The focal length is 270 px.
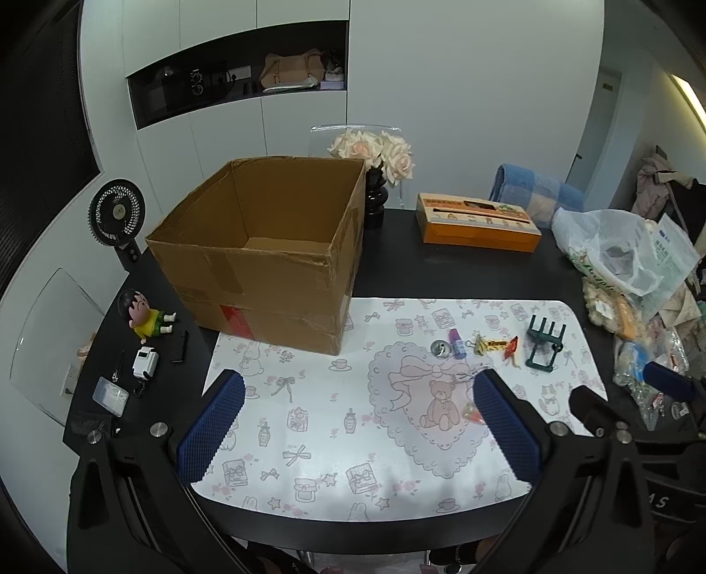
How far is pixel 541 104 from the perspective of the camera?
30.94 inches

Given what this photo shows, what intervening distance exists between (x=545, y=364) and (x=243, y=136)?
137.0cm

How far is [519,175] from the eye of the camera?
0.63 metres

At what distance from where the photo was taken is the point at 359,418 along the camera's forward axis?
0.24 metres

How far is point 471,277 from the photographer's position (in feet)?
1.22

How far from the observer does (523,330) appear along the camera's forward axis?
1.023 ft

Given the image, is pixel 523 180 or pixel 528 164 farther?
pixel 528 164

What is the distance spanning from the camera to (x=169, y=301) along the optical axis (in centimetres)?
32.7

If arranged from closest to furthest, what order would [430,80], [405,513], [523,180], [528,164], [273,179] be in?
[405,513] < [273,179] < [523,180] < [430,80] < [528,164]

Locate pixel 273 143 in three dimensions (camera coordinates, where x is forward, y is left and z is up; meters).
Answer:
(1.119, 0.404, 0.713)

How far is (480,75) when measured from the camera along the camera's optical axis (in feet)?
2.49

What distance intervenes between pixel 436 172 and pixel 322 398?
3.846 ft

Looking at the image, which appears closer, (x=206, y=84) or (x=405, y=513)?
(x=405, y=513)

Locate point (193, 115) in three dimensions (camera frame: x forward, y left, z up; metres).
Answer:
(0.860, 0.736, 0.790)

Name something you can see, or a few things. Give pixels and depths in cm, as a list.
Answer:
- open cardboard box (274, 265): 19.3 cm

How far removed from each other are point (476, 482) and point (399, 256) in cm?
31.0

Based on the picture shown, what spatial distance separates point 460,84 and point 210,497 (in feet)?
4.38

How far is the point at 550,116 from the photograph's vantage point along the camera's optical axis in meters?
0.81
